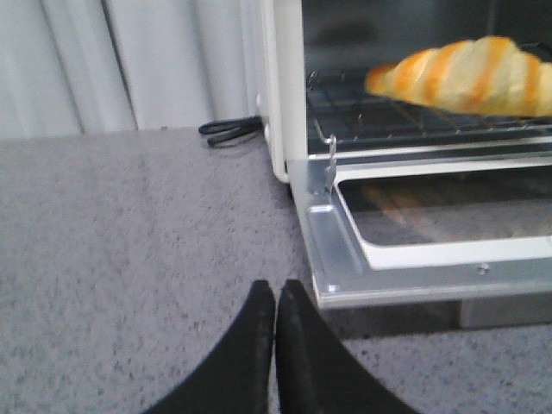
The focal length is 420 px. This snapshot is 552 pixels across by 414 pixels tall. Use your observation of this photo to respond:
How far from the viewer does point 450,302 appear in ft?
0.72

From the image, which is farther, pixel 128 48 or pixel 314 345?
pixel 128 48

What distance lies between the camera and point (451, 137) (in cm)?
36.8

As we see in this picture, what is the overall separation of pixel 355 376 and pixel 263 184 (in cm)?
33.5

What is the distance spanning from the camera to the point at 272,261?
0.942ft

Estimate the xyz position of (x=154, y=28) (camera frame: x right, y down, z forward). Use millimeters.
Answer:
(-155, -206, 545)

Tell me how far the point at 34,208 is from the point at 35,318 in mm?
169

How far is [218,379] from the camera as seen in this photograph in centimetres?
6.8

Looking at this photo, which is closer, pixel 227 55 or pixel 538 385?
pixel 538 385

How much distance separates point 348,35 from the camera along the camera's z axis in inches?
18.71

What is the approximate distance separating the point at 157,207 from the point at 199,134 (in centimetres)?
20.9

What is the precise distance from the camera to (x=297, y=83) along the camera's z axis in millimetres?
300

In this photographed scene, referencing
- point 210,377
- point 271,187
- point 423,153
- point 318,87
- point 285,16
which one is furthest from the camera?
point 318,87

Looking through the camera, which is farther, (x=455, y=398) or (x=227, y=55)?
(x=227, y=55)

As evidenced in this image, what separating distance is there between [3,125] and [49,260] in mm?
366

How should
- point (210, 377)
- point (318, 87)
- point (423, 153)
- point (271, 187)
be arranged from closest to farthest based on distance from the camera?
1. point (210, 377)
2. point (423, 153)
3. point (271, 187)
4. point (318, 87)

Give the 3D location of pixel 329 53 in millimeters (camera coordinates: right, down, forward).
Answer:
(59, -154, 479)

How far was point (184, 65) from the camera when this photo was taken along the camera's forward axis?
0.57m

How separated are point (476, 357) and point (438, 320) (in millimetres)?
27

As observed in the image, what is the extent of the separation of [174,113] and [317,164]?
0.33 metres

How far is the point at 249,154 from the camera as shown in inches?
18.94

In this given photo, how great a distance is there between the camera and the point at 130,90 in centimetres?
57.9

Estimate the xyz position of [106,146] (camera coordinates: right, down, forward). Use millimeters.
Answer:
(-215, -55, 542)
